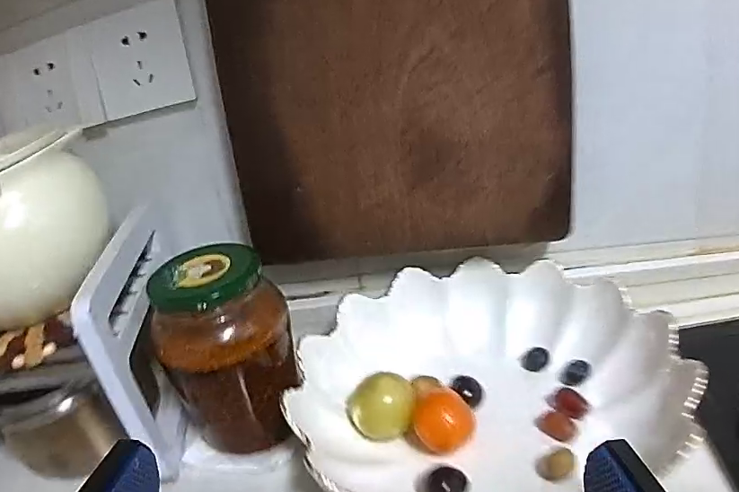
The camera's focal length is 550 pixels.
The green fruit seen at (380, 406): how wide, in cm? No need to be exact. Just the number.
5
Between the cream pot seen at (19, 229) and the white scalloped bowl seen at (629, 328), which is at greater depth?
white scalloped bowl
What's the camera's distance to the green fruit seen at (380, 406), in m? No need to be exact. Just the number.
0.38
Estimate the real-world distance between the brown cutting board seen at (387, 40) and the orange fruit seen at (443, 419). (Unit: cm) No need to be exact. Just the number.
27
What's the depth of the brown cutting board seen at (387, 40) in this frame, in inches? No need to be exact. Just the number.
15
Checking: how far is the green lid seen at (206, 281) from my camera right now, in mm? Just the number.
355
